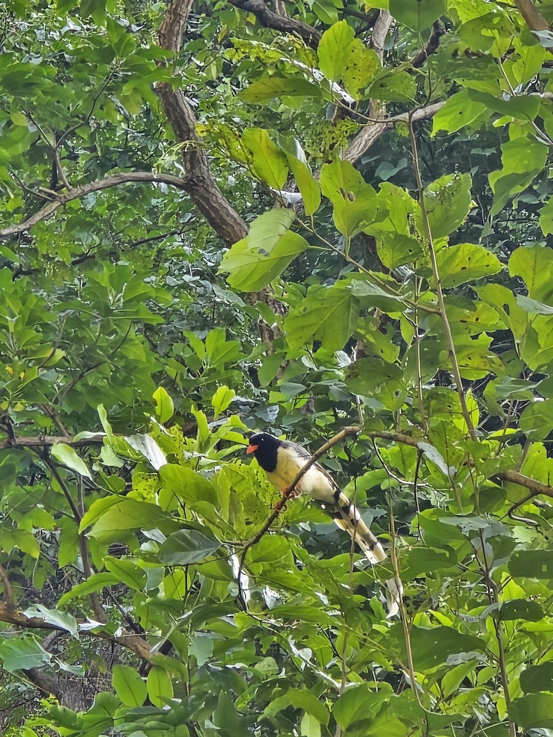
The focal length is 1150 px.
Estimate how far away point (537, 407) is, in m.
2.695
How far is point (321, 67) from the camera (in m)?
2.661
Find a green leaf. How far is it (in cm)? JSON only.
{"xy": [260, 261], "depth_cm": 261.4}
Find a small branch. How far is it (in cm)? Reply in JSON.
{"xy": [439, 288], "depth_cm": 265.1}
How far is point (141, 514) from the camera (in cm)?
263.0
